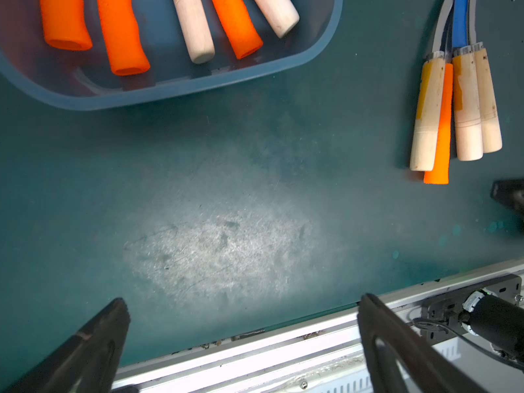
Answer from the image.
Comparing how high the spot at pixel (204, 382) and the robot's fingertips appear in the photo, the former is lower.
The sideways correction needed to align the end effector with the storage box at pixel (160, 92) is 5.2 centimeters to the left.
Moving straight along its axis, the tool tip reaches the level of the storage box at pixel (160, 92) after 10.5 centimeters.
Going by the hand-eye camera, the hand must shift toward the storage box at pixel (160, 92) up.
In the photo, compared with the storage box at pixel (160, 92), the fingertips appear lower.
